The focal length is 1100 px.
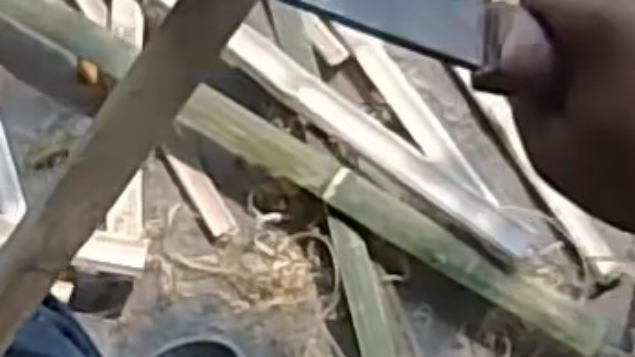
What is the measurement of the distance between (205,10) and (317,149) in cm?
48.6

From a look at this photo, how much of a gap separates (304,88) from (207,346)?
221mm

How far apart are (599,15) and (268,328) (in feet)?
1.663

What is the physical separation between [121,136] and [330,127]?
500 mm

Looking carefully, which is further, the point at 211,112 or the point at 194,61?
the point at 211,112

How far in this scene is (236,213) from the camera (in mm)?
881

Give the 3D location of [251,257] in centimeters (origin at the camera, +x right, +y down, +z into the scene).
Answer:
(-5.2, 6.2, 87.0)

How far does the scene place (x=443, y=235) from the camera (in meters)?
0.858

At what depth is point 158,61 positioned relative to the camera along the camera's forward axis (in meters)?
0.388

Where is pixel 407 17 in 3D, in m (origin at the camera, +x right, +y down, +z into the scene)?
(0.033, -0.060, 0.409)

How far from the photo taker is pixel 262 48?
0.910 m

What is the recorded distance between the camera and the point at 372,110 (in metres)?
0.924

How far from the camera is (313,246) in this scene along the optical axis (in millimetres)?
869

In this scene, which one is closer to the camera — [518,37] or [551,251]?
[518,37]

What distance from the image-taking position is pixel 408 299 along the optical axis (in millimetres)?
864

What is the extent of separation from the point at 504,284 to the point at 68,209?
51.7cm

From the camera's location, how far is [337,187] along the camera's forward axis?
2.813 feet

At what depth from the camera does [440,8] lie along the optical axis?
41.7 cm

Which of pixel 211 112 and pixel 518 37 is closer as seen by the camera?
pixel 518 37

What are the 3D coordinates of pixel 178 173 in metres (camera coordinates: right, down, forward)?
(-0.113, -0.004, 0.889)

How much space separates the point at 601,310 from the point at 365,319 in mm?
185
